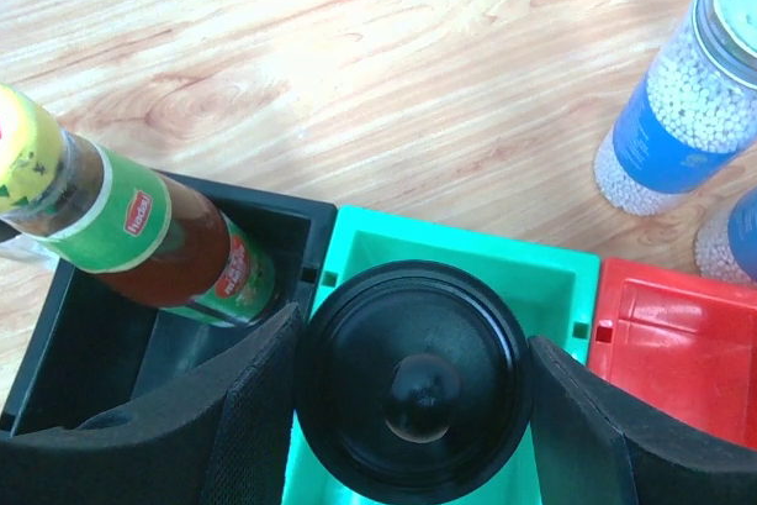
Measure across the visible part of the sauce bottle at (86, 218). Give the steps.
Physical size: about 3.7 cm
Endpoints: (66, 259), (119, 155)
Apparent size = sqrt((119 - 66)^2 + (259 - 155)^2) = 117 px
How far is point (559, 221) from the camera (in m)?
0.323
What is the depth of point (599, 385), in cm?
10.2
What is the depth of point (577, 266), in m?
0.236
